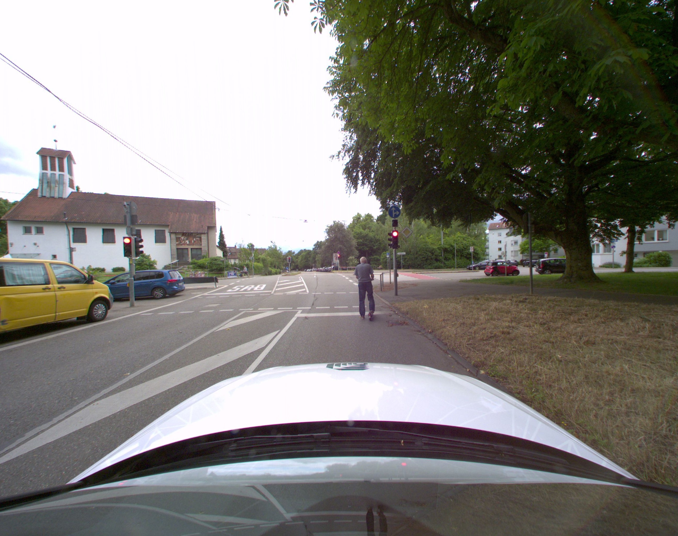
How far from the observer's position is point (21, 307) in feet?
19.4

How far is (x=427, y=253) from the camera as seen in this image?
41859 millimetres

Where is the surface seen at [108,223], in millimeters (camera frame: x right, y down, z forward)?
(-35623, -6395, 38397)

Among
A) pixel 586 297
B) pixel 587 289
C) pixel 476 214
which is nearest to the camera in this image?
pixel 586 297

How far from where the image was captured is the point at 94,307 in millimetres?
7880

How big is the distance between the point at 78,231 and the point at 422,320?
172ft

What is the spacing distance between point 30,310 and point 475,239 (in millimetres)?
48236

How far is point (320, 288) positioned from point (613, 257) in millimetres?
40584

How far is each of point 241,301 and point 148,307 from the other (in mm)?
3813

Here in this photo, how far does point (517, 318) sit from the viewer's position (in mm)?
5114

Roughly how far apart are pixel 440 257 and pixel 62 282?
4261 centimetres

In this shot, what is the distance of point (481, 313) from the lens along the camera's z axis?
19.3ft

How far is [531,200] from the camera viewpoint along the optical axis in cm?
1436

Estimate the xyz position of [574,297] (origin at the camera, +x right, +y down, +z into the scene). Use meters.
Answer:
(6.85, 0.90, 7.53)

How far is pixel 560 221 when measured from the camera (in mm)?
14022

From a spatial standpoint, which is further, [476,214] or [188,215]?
[188,215]

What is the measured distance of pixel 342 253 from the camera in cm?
5129

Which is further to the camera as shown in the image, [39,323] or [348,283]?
[348,283]

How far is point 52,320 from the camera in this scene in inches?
260

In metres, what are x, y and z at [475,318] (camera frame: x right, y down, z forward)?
(2.88, 1.12, 5.56)

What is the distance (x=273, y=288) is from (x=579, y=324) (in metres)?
15.3

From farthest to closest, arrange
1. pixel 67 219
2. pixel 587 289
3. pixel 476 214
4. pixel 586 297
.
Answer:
pixel 67 219
pixel 476 214
pixel 587 289
pixel 586 297

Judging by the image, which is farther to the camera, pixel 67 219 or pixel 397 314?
pixel 67 219
